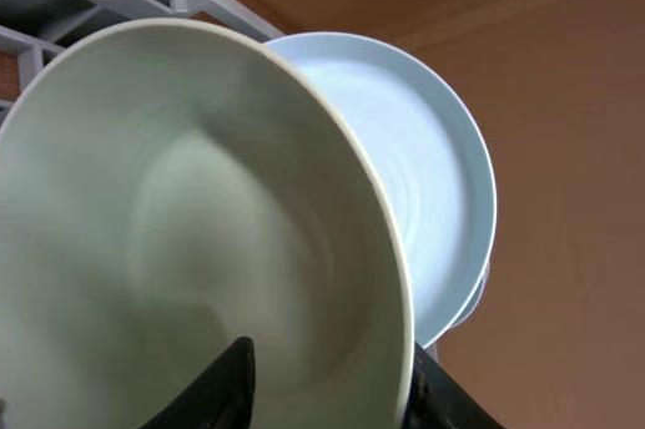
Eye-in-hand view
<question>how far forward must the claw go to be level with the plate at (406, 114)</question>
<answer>5.9 inches</answer>
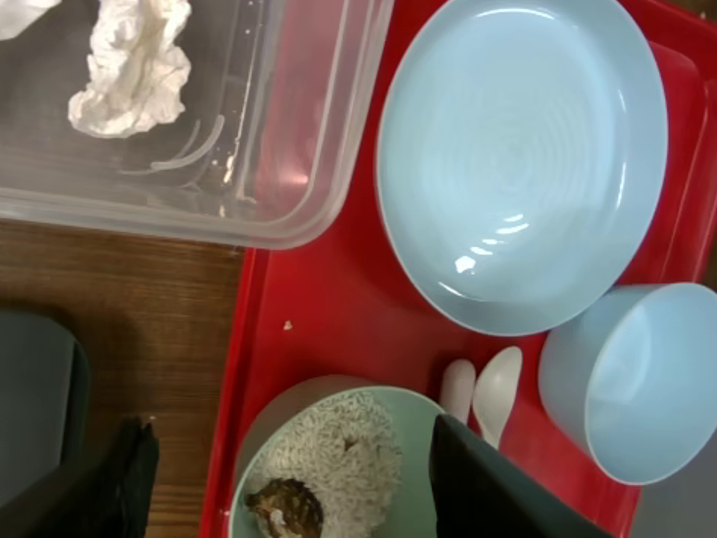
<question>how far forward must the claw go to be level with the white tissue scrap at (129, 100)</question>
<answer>4.9 inches</answer>
